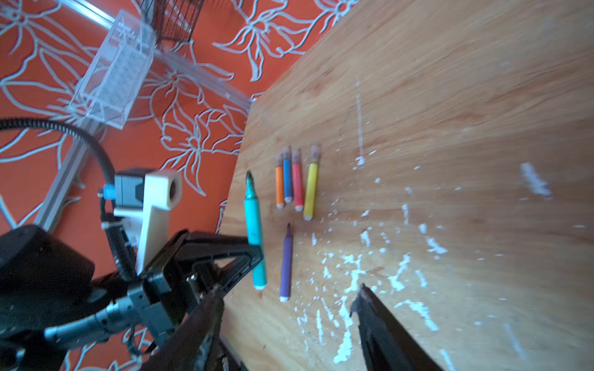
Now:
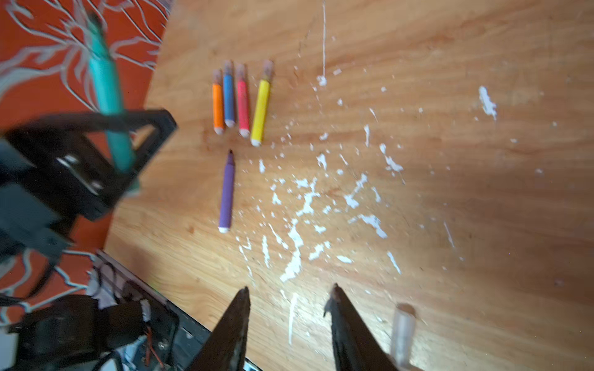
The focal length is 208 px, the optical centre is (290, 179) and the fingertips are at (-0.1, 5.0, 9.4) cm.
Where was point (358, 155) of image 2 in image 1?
[398, 234]
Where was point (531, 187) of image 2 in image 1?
out of view
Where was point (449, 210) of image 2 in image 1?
[508, 306]
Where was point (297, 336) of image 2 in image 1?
out of view
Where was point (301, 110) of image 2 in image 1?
[344, 188]
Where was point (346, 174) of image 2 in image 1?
[389, 253]
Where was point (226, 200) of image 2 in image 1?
[286, 270]
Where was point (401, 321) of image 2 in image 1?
out of view
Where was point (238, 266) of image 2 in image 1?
[297, 338]
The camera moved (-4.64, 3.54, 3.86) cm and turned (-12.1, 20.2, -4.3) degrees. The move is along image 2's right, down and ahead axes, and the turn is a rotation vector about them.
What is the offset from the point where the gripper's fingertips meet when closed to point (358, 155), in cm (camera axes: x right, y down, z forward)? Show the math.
In image 1: (398, 234)
Lens distortion: small
Without the rotation = (398, 234) rotated by (12.1, -20.2, 4.3) degrees = (312, 190)
Parallax in x = 312 - 358 = -46 px
Pixels from centre = 312 - 290 = 22 px
Depth = (focal length * move right - pixels from centre * move ahead) / parallax = (208 * (-4.64) - 22 * 3.86) / (-46) = (-965.12 - 84.92) / (-46) = -1050.04 / (-46) = 22.8 cm
Right of the camera = (x - centre x) * depth / focal length = (358 - 290) * 22.8 / 208 = 7.5 cm
Down from the camera = (y - centre y) * depth / focal length = (155 - 179) * 22.8 / 208 = -2.6 cm
From the fingertips = (right, down, depth) - fingertips = (7.5, -2.6, 22.8) - (-0.1, 5.0, 9.4) = (7.6, -7.6, 13.4) cm
Would the fingertips close on that exact spot? no
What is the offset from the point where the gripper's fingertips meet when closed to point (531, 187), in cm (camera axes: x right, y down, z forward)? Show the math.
In image 1: out of view, so can't triangulate
Depth by eye ~ 15.9 cm
Right of the camera = (x - centre x) * depth / focal length = (531 - 290) * 15.9 / 208 = 18.4 cm
Down from the camera = (y - centre y) * depth / focal length = (187 - 179) * 15.9 / 208 = 0.6 cm
From the fingertips = (right, down, depth) - fingertips = (18.4, 0.6, 15.9) - (-0.1, 5.0, 9.4) = (18.5, -4.4, 6.5) cm
Would the fingertips close on that exact spot? no
